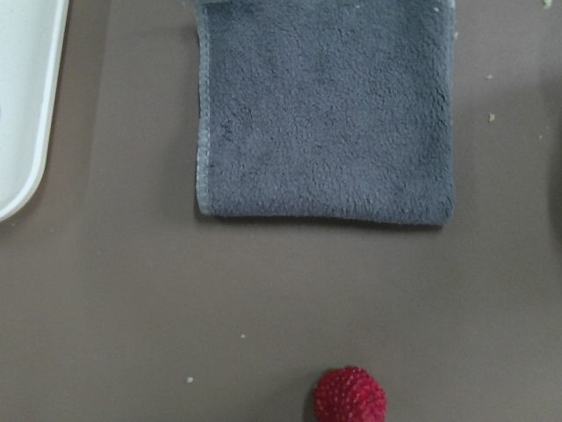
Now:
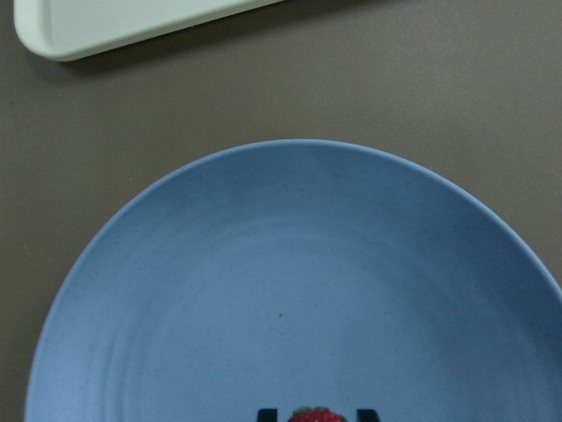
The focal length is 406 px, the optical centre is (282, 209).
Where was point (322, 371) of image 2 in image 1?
out of view
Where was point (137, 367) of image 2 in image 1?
out of view
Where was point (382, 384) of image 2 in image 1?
out of view
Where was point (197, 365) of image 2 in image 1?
out of view
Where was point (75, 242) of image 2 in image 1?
out of view
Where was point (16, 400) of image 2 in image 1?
out of view
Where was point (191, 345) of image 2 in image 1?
out of view
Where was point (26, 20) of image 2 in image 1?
out of view
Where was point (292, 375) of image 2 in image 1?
out of view
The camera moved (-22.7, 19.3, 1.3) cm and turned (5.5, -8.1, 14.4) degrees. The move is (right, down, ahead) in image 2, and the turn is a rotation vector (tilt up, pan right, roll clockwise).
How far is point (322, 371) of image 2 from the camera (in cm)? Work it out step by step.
In image 1: out of view, so can't triangulate
Estimated depth ≈ 17.8 cm
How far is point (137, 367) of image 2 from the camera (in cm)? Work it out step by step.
In image 1: out of view, so can't triangulate
Estimated depth ≈ 18.3 cm
